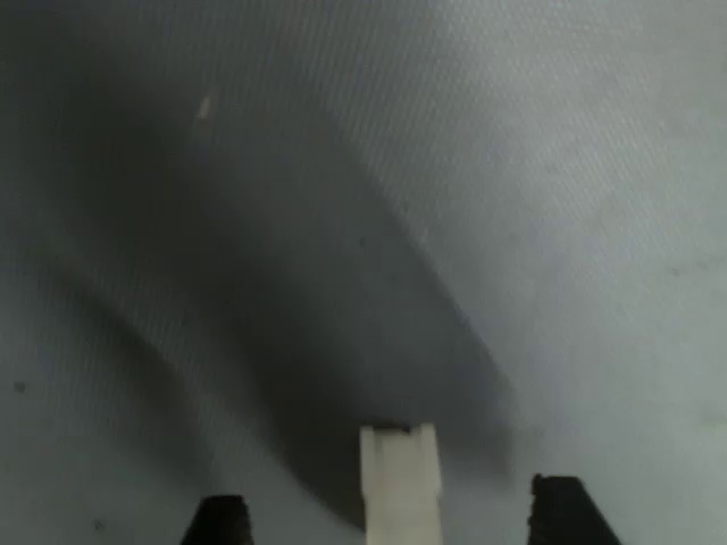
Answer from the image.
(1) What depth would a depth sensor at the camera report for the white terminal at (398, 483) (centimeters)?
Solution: 10.4
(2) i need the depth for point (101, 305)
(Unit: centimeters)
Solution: 10.1
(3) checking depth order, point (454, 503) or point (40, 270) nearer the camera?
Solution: point (40, 270)
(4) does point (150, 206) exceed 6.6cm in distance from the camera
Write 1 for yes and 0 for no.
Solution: 1
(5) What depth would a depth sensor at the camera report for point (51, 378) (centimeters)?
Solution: 10.6
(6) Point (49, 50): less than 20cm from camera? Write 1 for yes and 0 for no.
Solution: 1
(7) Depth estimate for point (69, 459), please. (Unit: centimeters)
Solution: 11.4
